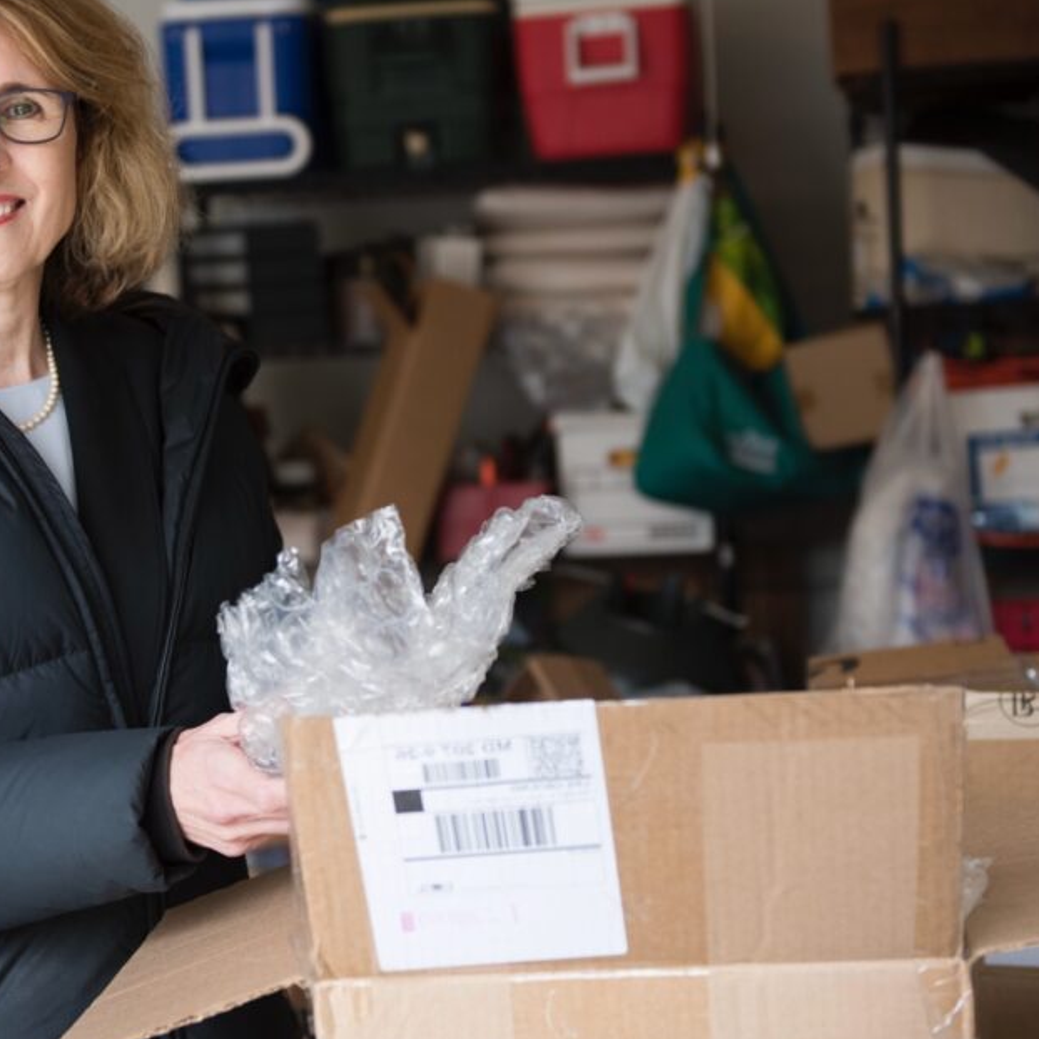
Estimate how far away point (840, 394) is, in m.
4.270
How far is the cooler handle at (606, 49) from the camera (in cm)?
436.3
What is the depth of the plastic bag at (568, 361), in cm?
458.6
